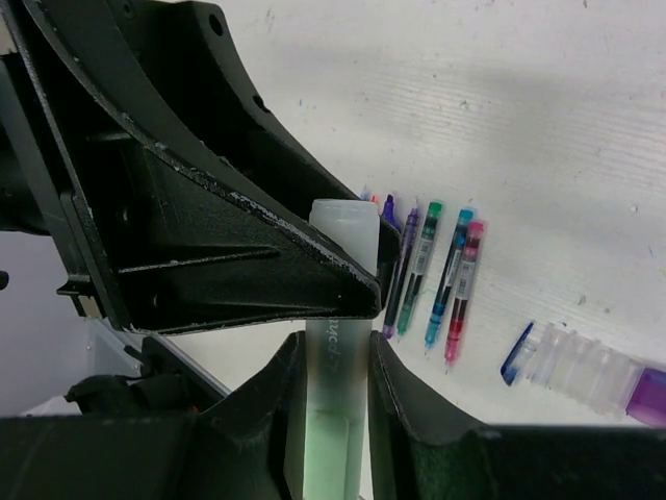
1. What depth would a depth sensor at the camera report for the spot at (332, 461)? Roughly is fine.
0.15 m
2. hey which is further back, the spot at (640, 21) or the held pen at (335, 418)
The spot at (640, 21)
3. As seen in the photo, which lies farther from the camera: the spot at (123, 211) or the spot at (495, 307)?
The spot at (495, 307)
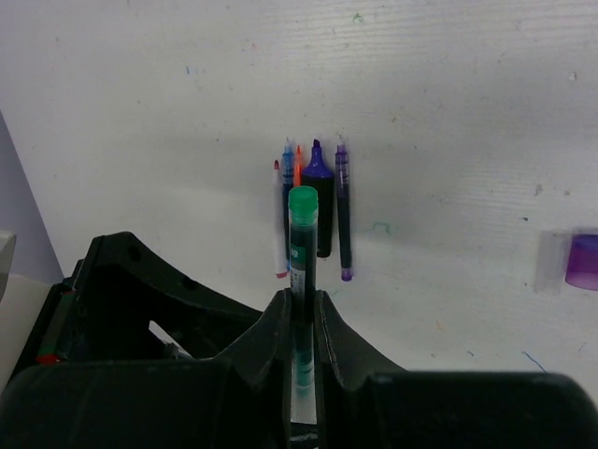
4. What depth would a depth sensor at the camera report for the spot at (496, 18)? Roughly is fine.
0.21 m
5. hey which is further back, the spot at (98, 237) or the spot at (263, 214)
The spot at (263, 214)
6. As seen in the photo, which lies farther from the camera: the spot at (229, 339) or the spot at (77, 278)?
The spot at (229, 339)
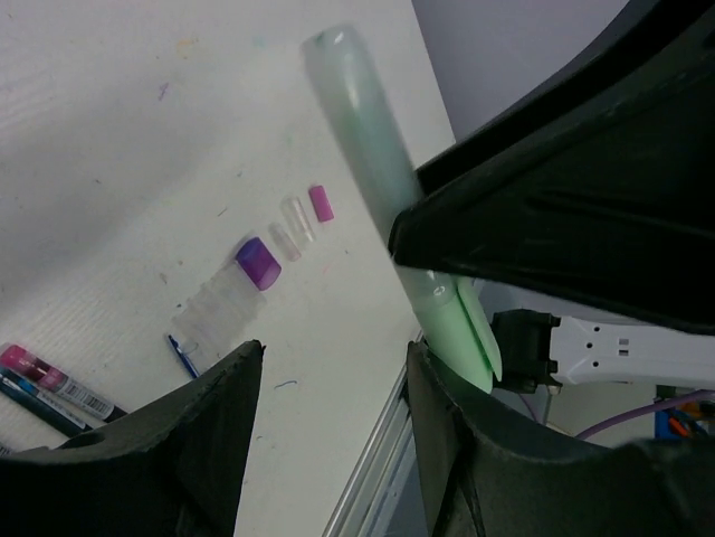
7. What depth would a depth sensor at the camera report for the spot at (479, 84)? Roughly is fine.
0.61 m
8. hey which is further back, the green pen at (379, 168) or the spot at (377, 318)
The spot at (377, 318)
9. As seen in the photo, which lies farther from the camera: the spot at (406, 439) or the spot at (304, 79)?
The spot at (406, 439)
